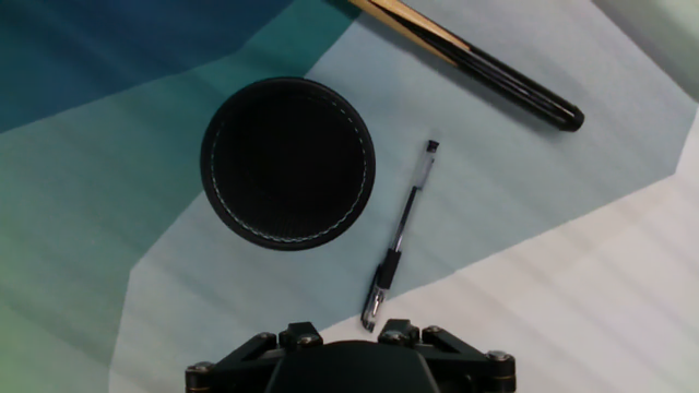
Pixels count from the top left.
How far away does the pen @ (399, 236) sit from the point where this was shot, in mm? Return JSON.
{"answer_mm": 366}

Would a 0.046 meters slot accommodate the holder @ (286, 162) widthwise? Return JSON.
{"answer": false}

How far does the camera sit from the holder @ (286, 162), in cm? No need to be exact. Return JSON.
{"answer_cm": 35}

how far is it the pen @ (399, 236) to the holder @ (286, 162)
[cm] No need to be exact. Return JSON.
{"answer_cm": 10}

